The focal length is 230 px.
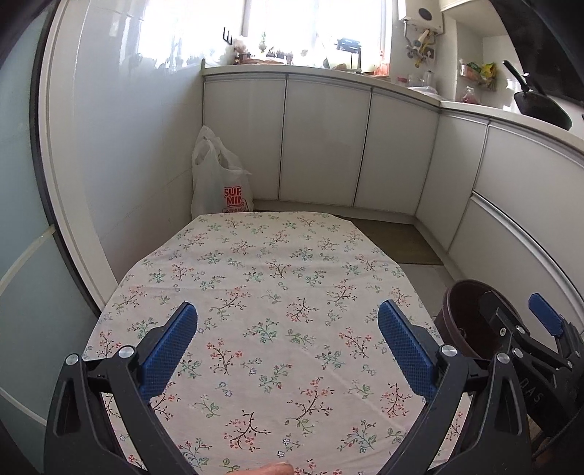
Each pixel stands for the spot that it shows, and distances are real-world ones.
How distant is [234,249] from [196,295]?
0.507ft

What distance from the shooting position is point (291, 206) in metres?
1.197

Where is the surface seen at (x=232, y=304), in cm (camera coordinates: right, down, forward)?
(-9.5, 10.7, 36.8)

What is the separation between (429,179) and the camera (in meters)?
1.025

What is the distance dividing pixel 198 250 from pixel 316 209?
2.719 feet

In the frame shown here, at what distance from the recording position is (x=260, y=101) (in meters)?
0.891

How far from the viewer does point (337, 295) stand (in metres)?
0.402

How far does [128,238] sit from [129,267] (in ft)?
0.298

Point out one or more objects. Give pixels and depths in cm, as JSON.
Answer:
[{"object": "white plastic bag", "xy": [219, 182], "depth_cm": 90.7}, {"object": "floral tablecloth", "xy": [277, 277], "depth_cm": 43.7}, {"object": "white cabinets", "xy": [325, 139], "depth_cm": 98.8}]

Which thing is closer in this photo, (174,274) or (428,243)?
(174,274)

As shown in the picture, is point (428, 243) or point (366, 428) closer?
point (366, 428)

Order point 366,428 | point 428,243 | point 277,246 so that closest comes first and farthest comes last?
1. point 366,428
2. point 277,246
3. point 428,243

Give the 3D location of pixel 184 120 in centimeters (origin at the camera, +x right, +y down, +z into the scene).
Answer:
(-42.8, -50.6, 76.7)

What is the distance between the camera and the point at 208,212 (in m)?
0.947

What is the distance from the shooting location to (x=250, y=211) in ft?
3.577

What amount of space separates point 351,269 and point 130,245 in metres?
0.616

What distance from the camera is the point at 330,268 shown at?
18.23 inches

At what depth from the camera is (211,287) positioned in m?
0.395
